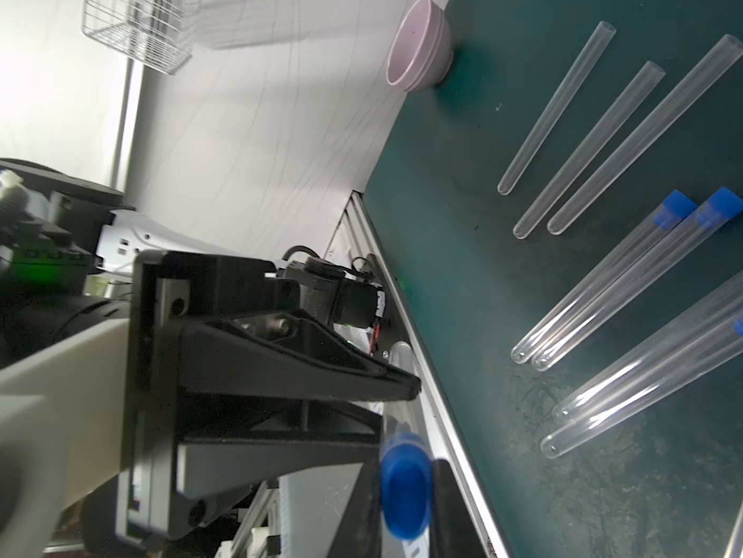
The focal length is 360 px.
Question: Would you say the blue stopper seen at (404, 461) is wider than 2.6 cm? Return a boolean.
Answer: false

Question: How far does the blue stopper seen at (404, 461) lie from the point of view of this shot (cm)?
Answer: 8

